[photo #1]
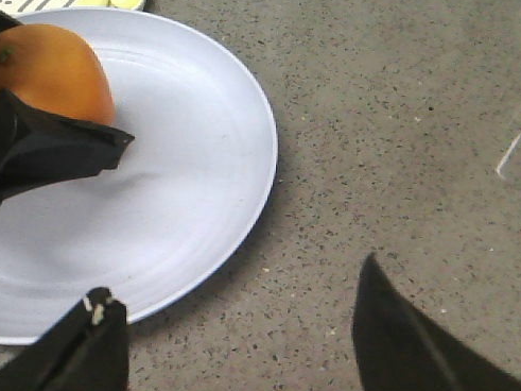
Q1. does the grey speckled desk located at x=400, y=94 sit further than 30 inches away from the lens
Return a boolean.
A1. false

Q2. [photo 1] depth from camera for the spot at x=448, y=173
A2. 12.5 inches

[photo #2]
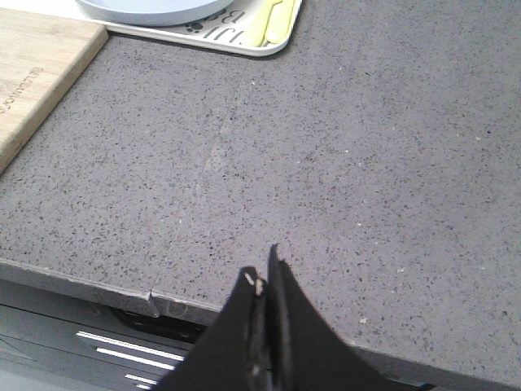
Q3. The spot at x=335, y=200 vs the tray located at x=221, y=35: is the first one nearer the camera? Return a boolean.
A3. true

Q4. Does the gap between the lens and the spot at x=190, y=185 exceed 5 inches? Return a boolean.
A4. true

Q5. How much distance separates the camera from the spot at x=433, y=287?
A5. 10.8 inches

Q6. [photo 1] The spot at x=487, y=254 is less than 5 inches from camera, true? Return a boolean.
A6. false

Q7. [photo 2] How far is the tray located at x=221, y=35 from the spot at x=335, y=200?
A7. 9.4 inches

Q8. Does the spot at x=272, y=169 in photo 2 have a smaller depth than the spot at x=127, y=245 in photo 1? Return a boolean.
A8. false

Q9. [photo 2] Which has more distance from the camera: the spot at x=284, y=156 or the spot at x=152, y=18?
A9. the spot at x=152, y=18

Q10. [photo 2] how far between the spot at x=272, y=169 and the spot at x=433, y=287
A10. 5.8 inches

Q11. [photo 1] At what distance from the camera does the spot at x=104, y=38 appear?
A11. 13.4 inches

